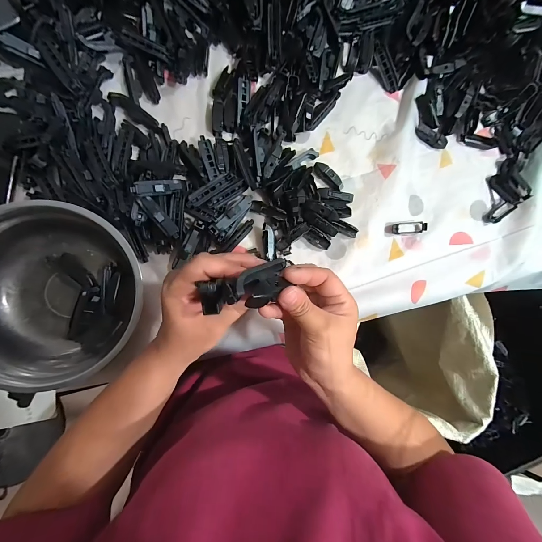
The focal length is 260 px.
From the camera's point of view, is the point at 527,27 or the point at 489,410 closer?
the point at 527,27

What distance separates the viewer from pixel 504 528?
0.196m

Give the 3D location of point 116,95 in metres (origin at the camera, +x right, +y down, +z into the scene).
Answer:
(-0.205, -0.233, 0.340)

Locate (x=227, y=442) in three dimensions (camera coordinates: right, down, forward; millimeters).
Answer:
(-37, 147, 219)

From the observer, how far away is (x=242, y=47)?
1.193 ft

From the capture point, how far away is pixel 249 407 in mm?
284

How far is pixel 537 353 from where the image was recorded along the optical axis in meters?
0.740

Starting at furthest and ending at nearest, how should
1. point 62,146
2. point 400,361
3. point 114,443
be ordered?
1. point 400,361
2. point 62,146
3. point 114,443

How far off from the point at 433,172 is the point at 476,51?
190 millimetres

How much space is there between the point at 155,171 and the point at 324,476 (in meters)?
0.367

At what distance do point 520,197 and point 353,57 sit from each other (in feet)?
1.081

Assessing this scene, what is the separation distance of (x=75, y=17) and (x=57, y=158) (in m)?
0.187

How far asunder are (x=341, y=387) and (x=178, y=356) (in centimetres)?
14.7

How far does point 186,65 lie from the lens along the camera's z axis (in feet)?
1.138

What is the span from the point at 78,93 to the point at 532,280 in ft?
2.409

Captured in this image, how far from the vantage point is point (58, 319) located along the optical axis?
33.9 centimetres

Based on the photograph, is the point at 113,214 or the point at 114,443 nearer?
the point at 114,443

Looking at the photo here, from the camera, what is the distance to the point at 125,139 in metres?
0.331

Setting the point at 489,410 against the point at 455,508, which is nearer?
the point at 455,508

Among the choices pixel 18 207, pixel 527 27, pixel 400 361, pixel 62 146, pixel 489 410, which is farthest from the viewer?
pixel 400 361

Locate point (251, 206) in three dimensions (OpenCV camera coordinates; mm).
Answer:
(-28, -92, 364)

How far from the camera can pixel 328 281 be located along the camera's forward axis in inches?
8.65

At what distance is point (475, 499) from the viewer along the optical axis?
0.704 feet
